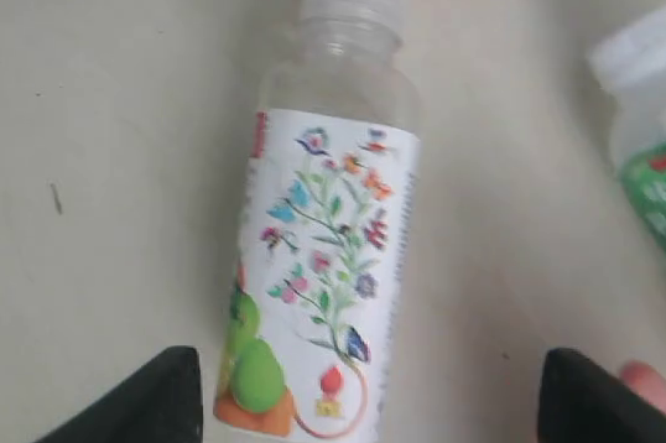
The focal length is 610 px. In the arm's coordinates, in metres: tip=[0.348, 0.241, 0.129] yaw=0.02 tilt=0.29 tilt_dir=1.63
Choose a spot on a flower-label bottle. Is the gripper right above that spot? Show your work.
Flower-label bottle: pixel (321, 283)
Spot straight below the gripper: (366, 299)
Gap right in the image: about -0.016 m
Gap up in the image: about 0.005 m
Image right, in the arm's axes = (cos(yaw), sin(yaw)) = (cos(0.02), sin(0.02)) = (1.000, 0.020)
Image up, in the arm's axes = (-sin(yaw), cos(yaw)) = (-0.020, 1.000)
Move = gap right * image right + gap up * image up = -0.016 * (1.000, 0.020) + 0.005 * (-0.020, 1.000) = (-0.016, 0.005) m
Target = tip + move = (0.348, 0.241) + (-0.016, 0.005) = (0.332, 0.246) m
Length of the move = sqrt((-0.016)^2 + 0.005^2) = 0.017 m
Lined up (within 0.02 m)? 0.017 < 0.02, so yes
